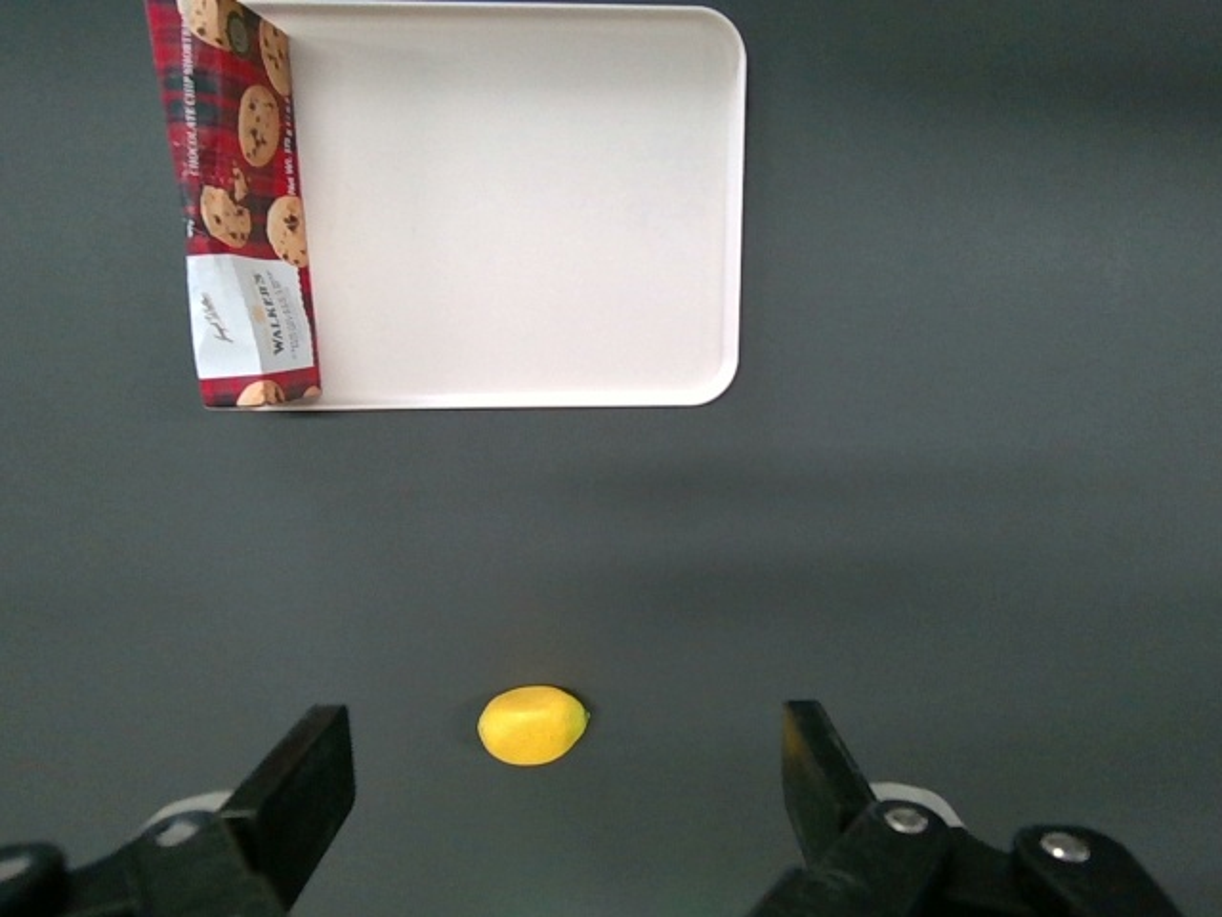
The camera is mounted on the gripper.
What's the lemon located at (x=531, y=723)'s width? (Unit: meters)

0.084 m

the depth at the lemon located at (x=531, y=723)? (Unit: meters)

0.565 m

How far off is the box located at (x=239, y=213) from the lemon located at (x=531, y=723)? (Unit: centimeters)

40.6 cm

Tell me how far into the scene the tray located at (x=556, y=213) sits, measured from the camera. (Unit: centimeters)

51.9 cm

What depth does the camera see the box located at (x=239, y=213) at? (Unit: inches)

18.0 in

